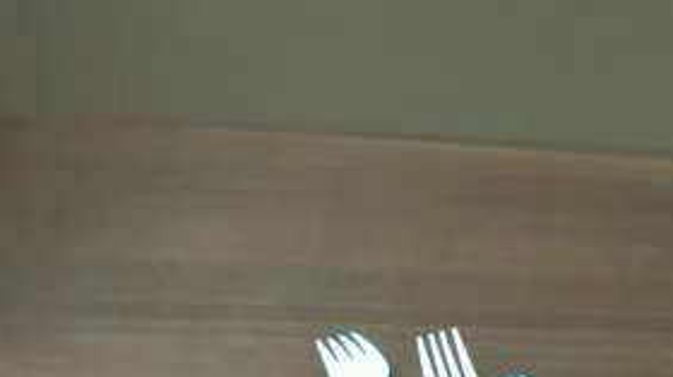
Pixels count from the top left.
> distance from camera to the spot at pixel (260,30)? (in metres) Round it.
Approximately 0.63 m.
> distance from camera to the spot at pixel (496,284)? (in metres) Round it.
Approximately 0.44 m.
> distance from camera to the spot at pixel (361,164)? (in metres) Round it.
Approximately 0.59 m.
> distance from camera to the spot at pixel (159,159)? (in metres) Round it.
Approximately 0.61 m.
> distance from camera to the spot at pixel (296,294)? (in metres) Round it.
Approximately 0.44 m.
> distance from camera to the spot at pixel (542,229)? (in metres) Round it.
Approximately 0.49 m.
